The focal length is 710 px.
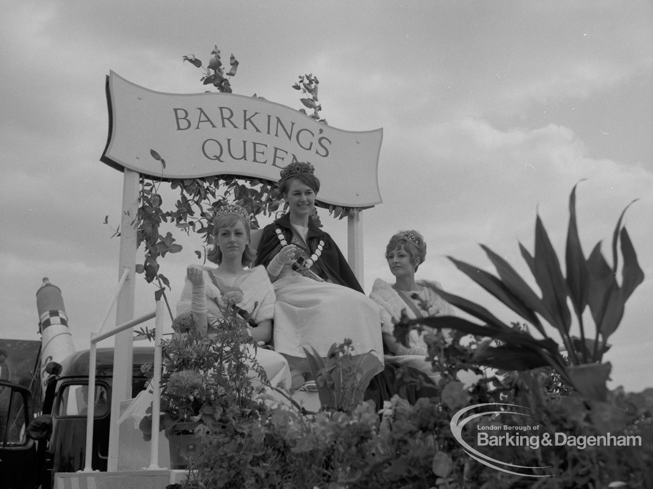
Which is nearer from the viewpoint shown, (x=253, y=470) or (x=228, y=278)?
(x=253, y=470)

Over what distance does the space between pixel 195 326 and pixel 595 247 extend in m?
2.34

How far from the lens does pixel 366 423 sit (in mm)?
1510

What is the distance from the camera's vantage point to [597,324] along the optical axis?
133 centimetres

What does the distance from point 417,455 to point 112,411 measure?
3.19 meters

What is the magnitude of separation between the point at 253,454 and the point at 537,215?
3.74 feet

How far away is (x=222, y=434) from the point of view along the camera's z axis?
2356mm

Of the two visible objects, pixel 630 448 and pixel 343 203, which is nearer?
pixel 630 448

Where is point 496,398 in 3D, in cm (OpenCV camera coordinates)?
(35, 31, 144)

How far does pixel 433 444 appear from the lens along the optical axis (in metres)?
1.45

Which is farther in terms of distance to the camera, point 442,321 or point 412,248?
point 412,248

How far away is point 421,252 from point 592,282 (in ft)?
11.3

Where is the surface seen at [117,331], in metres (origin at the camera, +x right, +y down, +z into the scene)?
(-1.05, 0.44, 3.54)

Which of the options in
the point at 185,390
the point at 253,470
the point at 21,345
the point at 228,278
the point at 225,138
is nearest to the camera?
the point at 253,470

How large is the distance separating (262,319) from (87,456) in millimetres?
1173

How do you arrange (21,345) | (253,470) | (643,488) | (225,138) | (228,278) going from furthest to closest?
(21,345) > (225,138) > (228,278) > (253,470) > (643,488)

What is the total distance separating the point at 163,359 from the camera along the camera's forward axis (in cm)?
347

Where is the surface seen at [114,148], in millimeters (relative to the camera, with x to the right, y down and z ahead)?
(-1412, -638, 4715)

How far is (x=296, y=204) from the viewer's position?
4.68 meters

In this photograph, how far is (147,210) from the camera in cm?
475

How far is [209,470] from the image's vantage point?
225 centimetres

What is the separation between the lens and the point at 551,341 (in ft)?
4.30

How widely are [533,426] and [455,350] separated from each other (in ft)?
0.68
